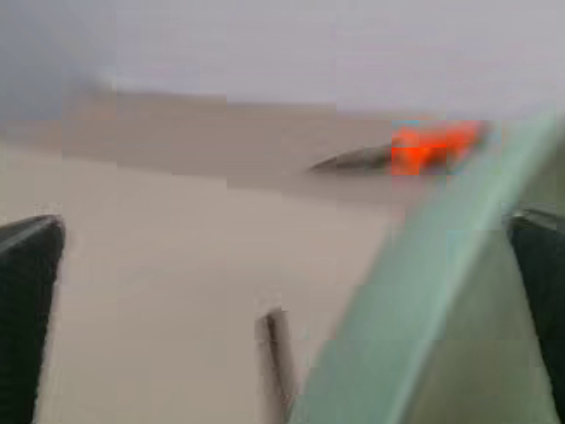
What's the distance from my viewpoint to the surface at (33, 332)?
about 0.084 metres

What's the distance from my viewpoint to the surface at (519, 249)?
about 0.100 metres

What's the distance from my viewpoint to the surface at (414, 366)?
about 0.093 metres

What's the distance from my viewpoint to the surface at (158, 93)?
about 0.808 metres

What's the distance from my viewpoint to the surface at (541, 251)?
about 0.095 metres

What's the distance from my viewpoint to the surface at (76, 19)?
about 0.809 metres

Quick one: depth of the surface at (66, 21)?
about 0.815 metres

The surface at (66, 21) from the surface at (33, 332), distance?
about 0.809 metres

